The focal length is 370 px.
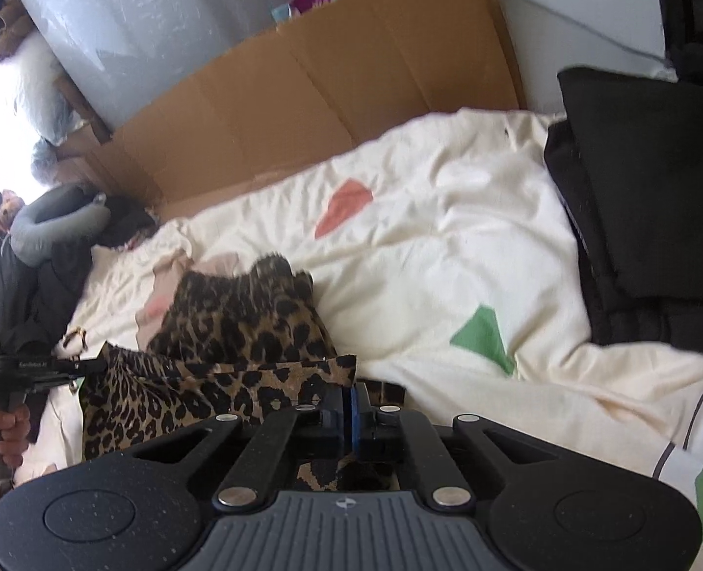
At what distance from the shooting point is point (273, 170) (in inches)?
23.48

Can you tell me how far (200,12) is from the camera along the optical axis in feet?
1.404

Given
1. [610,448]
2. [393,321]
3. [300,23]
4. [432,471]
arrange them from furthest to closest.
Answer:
1. [300,23]
2. [393,321]
3. [610,448]
4. [432,471]

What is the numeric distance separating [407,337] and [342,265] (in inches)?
3.77

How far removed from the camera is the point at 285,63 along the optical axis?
40.2 cm

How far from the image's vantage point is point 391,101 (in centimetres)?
41.3

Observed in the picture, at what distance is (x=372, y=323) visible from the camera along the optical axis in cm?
28.6

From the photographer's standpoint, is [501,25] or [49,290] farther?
[49,290]

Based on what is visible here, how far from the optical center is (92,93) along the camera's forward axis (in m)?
0.586

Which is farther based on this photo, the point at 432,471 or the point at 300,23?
the point at 300,23

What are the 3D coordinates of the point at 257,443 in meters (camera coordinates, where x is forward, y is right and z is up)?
(0.077, -0.022, -0.036)

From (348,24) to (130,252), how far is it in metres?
0.553

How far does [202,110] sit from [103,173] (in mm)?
417

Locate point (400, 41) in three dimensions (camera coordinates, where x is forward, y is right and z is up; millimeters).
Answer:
(335, 54, 269)

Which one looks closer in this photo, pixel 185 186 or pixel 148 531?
pixel 148 531

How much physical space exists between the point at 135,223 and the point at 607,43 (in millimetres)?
898

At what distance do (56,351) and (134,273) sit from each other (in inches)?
9.42

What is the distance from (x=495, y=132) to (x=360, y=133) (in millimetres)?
209

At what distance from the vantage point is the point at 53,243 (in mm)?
583

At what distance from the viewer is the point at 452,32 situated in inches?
12.03

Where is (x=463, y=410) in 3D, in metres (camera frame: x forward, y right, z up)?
(0.200, 0.066, -0.073)

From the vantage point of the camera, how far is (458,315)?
10.07 inches

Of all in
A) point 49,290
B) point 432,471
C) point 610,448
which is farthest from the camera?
point 49,290
